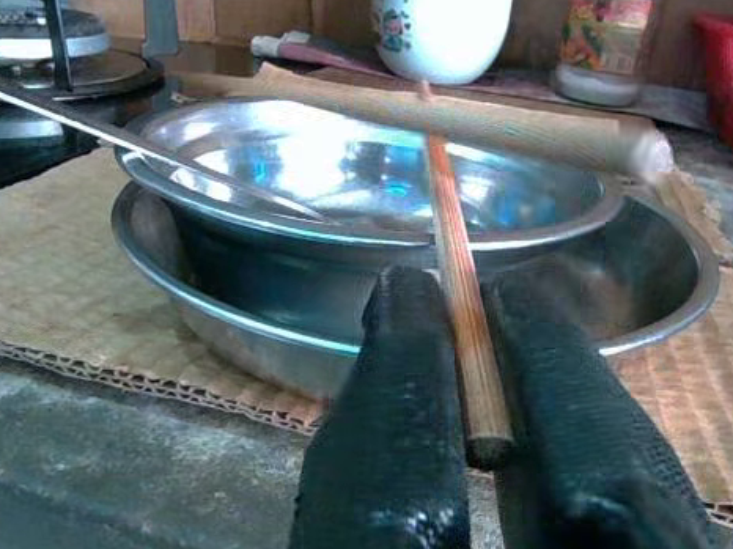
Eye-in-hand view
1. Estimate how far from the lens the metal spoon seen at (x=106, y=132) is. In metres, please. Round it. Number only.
0.16
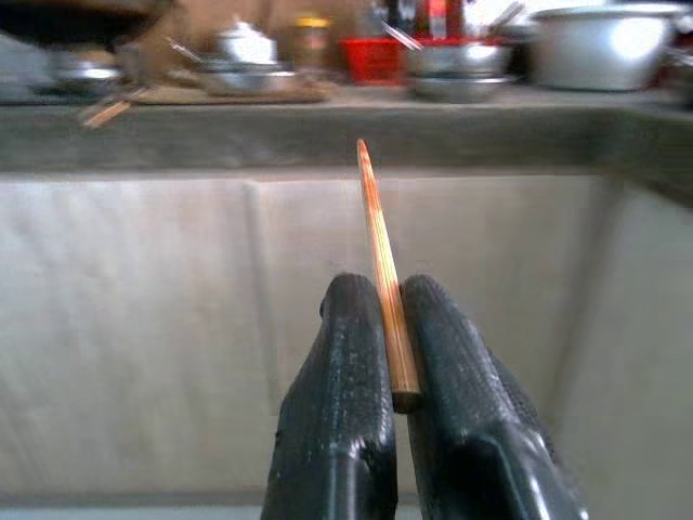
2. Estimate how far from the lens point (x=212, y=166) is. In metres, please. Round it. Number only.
0.57
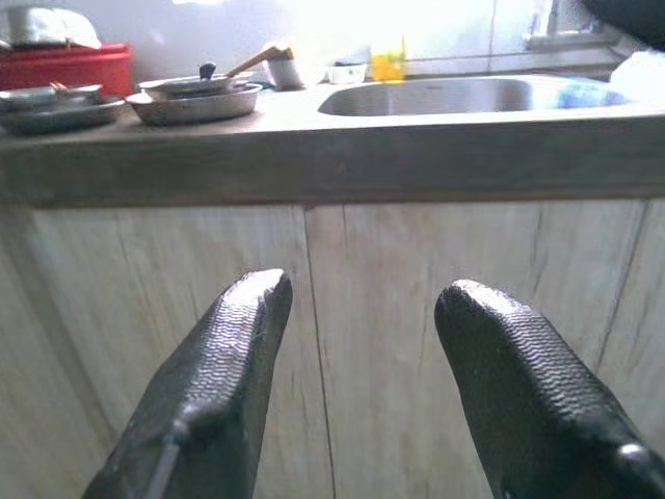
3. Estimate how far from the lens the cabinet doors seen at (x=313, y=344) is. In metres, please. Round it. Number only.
0.61
